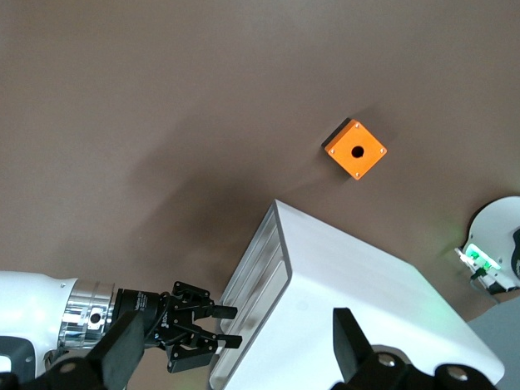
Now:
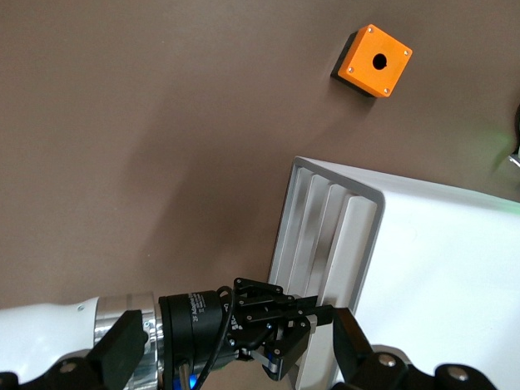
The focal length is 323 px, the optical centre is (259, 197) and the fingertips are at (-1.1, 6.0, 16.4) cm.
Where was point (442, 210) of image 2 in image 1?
[331, 296]
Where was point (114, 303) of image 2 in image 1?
[85, 286]
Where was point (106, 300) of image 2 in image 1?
[81, 283]
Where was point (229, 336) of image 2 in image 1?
[156, 331]
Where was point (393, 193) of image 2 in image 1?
[301, 275]
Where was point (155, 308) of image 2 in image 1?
[112, 296]
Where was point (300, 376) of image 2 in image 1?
[216, 368]
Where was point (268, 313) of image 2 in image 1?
[191, 322]
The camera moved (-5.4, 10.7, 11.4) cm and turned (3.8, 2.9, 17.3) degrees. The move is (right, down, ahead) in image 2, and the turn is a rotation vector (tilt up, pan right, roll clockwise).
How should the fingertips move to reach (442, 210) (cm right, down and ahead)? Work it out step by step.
Match in image 1: (331, 296)
Lens distortion: small
With the camera's turn undone = (331, 296) rotated by (-3.8, -2.9, -17.3) degrees = (345, 294)
Parallax in x = 345 - 442 = -97 px
Pixels from centre = 345 - 259 = 86 px
Depth = (focal length * move right - pixels from centre * move ahead) / parallax = (323 * (-5.4) - 86 * 11.4) / (-97) = (-1744.2 - 980.4) / (-97) = -2724.6 / (-97) = 28.1 cm
Right of the camera ≈ 16.1 cm
Down from the camera ≈ 1.2 cm
Offset = (right, down, depth) - fingertips = (16.1, 1.2, 28.1) - (-1.1, 6.0, 16.4) = (17.2, -4.8, 11.7) cm
Between the fingers? no
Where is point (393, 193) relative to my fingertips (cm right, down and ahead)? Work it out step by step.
Match in image 1: (301, 275)
Lens distortion: small
With the camera's turn undone = (301, 275) rotated by (-3.8, -2.9, -17.3) degrees = (310, 283)
Parallax in y = 283 - 193 = 90 px
Pixels from centre = 283 - 197 = 86 px
Depth = (focal length * move down - pixels from centre * move ahead) / parallax = (323 * 10.7 - 86 * 11.4) / 90 = (3456.1 - 980.4) / 90 = 2475.7 / 90 = 27.5 cm
Right of the camera = (x - centre x) * depth / focal length = (393 - 259) * 27.5 / 323 = 11.4 cm
Down from the camera = (y - centre y) * depth / focal length = (193 - 197) * 27.5 / 323 = -0.3 cm
Offset = (right, down, depth) - fingertips = (11.4, -0.3, 27.5) - (-1.1, 6.0, 16.4) = (12.5, -6.3, 11.1) cm
Between the fingers? no
